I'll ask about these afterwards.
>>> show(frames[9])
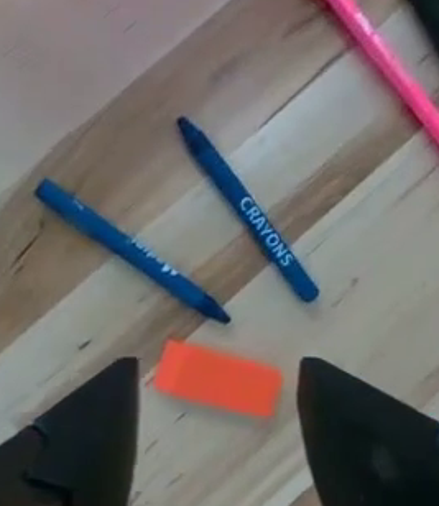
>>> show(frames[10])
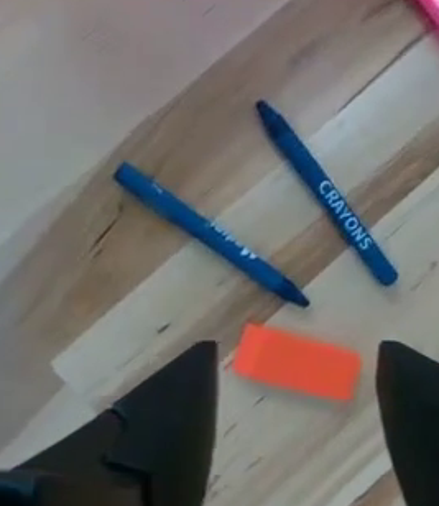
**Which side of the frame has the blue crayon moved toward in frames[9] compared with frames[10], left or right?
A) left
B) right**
A

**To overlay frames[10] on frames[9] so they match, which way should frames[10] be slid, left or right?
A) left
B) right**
A

